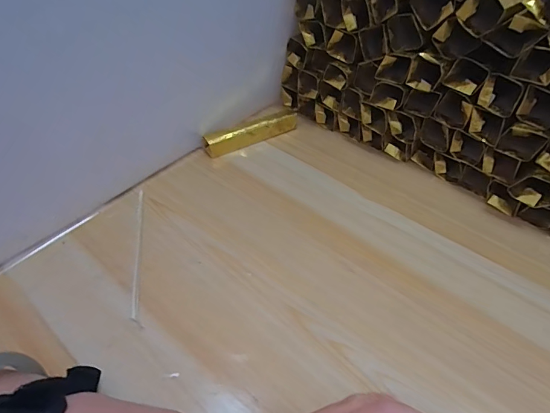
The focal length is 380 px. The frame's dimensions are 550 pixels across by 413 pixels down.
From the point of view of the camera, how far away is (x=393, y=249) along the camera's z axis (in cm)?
31.5

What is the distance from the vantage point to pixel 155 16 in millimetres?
433

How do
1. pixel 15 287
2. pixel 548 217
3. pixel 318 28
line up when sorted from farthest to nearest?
pixel 318 28, pixel 548 217, pixel 15 287

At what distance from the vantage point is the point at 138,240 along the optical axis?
32.4 centimetres

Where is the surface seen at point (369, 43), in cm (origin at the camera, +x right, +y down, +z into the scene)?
(9.3, -16.1, 37.2)

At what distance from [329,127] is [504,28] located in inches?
7.87

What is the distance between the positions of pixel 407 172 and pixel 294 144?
0.126m

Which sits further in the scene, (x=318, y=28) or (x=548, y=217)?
(x=318, y=28)

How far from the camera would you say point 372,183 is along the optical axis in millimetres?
385

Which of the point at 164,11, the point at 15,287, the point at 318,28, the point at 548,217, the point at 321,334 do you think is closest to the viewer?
the point at 321,334

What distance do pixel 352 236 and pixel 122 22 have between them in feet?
1.037

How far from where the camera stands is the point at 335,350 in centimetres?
25.7

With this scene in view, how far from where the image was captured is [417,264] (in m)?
0.307

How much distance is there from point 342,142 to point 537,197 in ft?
0.643

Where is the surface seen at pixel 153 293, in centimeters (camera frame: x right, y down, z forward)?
(-9.2, 6.5, 28.6)

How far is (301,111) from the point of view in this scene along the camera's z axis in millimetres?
467

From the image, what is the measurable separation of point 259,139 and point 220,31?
208 millimetres

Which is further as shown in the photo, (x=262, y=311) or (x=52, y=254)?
(x=52, y=254)

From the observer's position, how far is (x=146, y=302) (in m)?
0.280

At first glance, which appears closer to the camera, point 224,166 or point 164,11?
point 224,166

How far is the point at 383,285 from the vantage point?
0.962ft

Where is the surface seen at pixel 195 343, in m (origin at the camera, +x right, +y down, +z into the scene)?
(-0.054, 0.094, 0.259)

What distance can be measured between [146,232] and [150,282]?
0.055 meters
